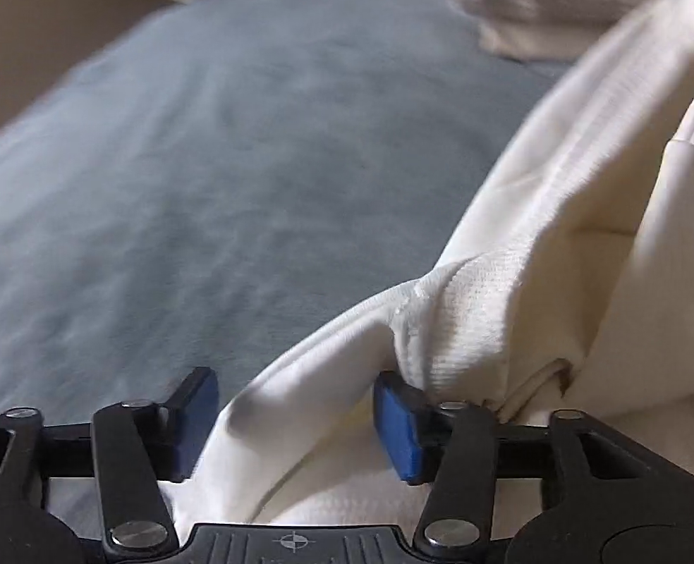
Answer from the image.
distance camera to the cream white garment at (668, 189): 119 millimeters
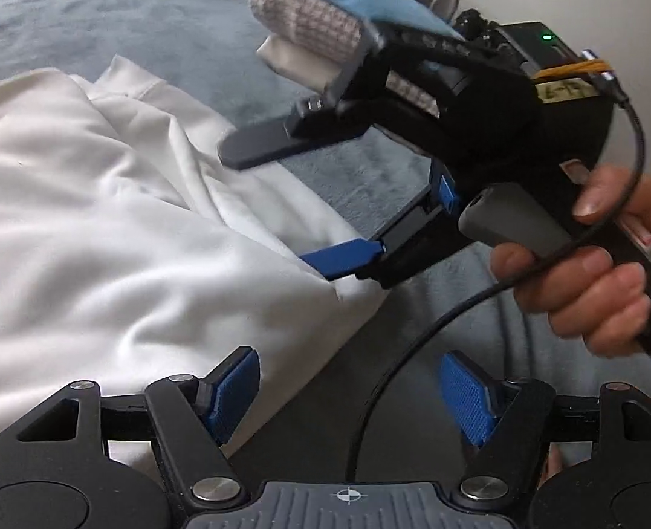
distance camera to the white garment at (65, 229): 194 millimeters
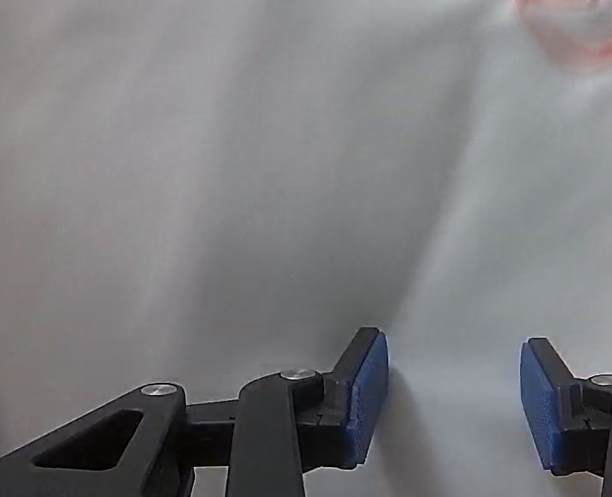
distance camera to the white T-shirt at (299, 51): 188 millimeters
